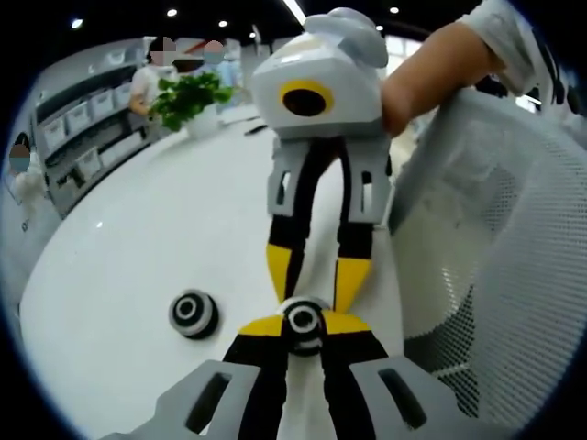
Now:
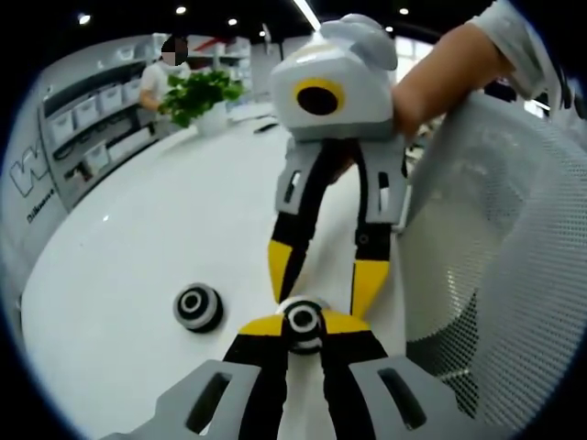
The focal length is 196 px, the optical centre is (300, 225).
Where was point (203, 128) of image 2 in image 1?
[194, 131]
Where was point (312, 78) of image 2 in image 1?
[298, 80]
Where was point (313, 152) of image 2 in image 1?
[300, 152]
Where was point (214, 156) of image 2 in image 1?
[205, 159]
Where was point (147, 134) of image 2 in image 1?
[138, 138]
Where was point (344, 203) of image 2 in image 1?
[333, 202]
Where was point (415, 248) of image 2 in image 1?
[408, 246]
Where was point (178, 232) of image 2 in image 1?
[171, 237]
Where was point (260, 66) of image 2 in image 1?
[250, 67]
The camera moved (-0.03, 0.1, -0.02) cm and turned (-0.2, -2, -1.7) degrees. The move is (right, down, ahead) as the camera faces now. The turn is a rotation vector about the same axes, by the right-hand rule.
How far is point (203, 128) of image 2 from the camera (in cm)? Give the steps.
Same point in image 1: (194, 131)
Lens distortion: too large to triangulate
Depth ≈ 64.3 cm
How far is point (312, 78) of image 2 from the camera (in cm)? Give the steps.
Same point in image 1: (298, 80)
Lens distortion: too large to triangulate
Depth ≈ 7.4 cm
